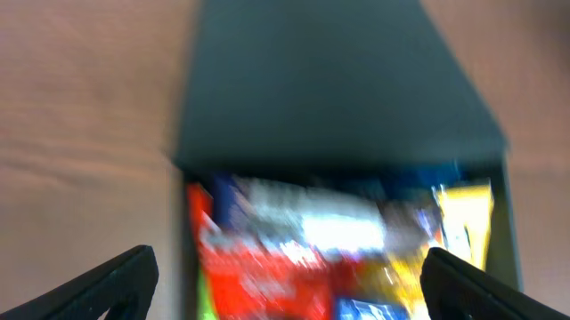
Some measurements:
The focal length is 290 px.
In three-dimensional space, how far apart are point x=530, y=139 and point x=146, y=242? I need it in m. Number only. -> 0.343
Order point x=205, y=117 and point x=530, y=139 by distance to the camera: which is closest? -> point x=205, y=117
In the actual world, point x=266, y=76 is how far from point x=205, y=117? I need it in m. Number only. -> 0.054
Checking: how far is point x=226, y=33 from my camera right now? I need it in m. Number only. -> 0.214
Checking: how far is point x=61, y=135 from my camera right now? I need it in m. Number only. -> 0.224
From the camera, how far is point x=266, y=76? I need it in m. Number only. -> 0.210
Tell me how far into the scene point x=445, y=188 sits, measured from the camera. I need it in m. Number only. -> 0.192
